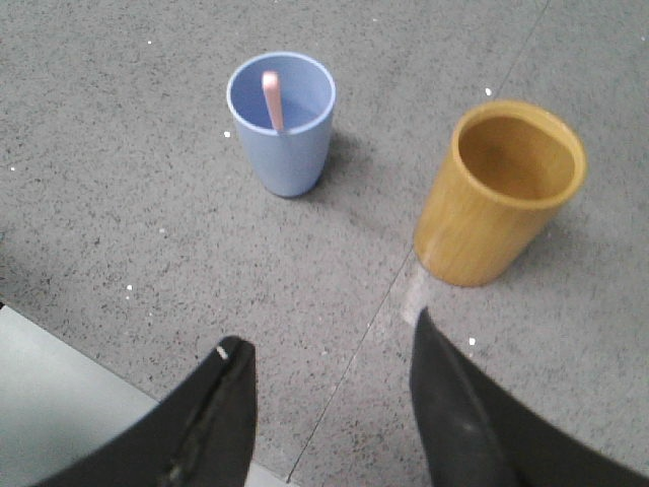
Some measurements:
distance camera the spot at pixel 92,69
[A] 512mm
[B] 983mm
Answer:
A
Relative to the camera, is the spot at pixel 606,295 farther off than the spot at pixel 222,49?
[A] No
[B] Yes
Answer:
A
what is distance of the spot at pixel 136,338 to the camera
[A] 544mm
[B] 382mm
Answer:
B
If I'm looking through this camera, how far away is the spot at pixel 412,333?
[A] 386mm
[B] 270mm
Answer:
A
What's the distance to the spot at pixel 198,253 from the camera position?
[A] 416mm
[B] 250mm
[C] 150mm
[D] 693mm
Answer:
A
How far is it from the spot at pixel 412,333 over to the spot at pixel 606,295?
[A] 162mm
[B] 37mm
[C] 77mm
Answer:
A
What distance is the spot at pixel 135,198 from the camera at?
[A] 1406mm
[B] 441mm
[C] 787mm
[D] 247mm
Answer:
B
